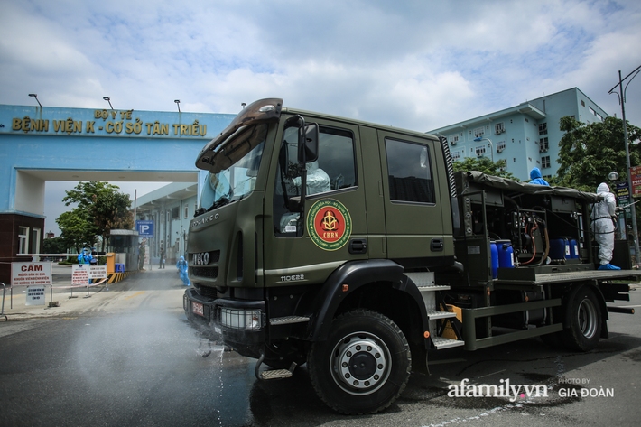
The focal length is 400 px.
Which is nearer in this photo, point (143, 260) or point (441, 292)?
point (441, 292)

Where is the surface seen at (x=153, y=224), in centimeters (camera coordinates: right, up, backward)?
(-880, -57, -2097)

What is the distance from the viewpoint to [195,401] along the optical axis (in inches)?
160

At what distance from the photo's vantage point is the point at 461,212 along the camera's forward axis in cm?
515

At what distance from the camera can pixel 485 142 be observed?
4841 centimetres

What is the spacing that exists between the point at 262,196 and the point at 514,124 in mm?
49396

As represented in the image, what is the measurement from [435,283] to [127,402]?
350cm

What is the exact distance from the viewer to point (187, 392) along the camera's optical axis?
171 inches

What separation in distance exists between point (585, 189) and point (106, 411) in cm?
2473

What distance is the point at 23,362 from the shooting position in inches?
223

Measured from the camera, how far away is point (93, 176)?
697 inches

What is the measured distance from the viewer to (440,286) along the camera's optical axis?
4414mm

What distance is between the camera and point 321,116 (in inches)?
155

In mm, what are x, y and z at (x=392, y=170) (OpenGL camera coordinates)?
(772, 466, -4297)

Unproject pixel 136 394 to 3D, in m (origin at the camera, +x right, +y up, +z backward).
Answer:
(-1.97, -1.94, -4.29)

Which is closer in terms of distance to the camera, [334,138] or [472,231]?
[334,138]

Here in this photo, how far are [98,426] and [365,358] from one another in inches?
94.8

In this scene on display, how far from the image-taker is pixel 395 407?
12.6ft

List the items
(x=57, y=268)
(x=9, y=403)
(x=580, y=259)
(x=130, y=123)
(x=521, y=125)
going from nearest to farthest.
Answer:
1. (x=9, y=403)
2. (x=580, y=259)
3. (x=130, y=123)
4. (x=57, y=268)
5. (x=521, y=125)

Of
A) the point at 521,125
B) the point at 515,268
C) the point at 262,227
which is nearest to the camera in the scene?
the point at 262,227

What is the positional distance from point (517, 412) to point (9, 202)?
64.8 ft

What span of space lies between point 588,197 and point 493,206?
2.49 metres

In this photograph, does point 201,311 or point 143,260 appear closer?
point 201,311
